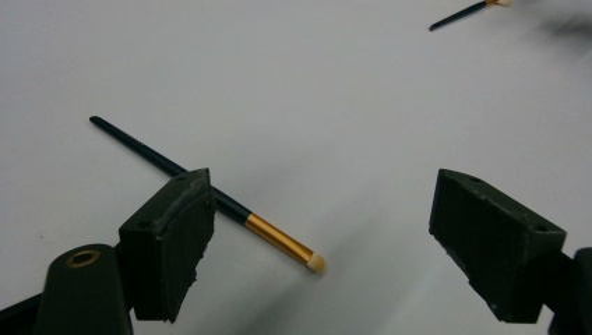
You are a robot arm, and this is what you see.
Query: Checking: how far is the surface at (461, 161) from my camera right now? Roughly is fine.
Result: 0.20 m.
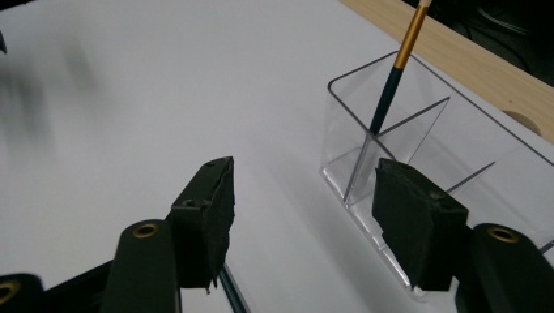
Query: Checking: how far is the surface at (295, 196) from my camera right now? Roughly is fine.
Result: 0.24 m.
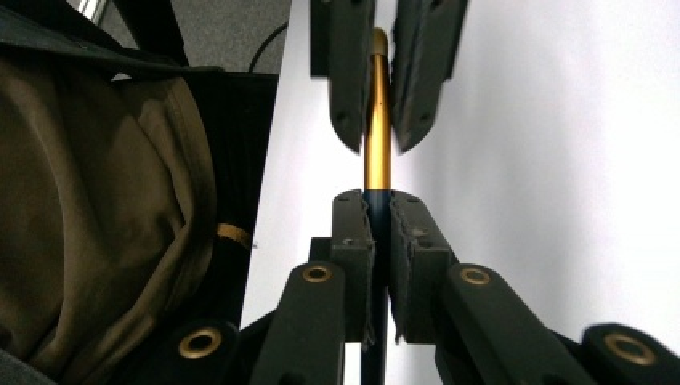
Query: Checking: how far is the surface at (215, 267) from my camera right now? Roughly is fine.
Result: 0.30 m.
